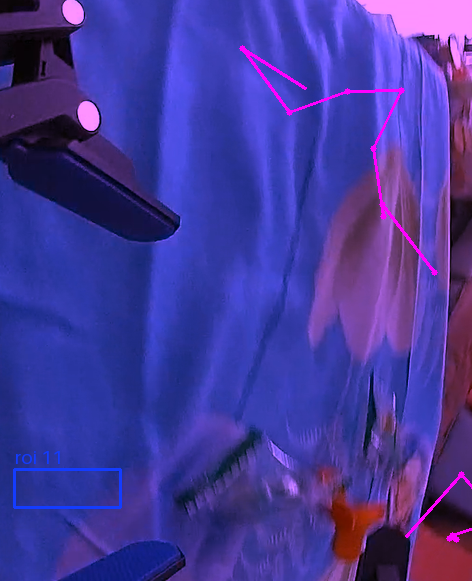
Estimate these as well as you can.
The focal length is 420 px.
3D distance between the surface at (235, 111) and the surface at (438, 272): 25.8 cm
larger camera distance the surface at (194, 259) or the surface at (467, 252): The surface at (467, 252)
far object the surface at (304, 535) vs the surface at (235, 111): The surface at (304, 535)
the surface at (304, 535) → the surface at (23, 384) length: 22.2 cm
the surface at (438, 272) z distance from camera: 35.3 cm
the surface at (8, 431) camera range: 12.6 cm
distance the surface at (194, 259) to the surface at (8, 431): 9.9 cm
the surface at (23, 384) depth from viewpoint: 13.0 cm
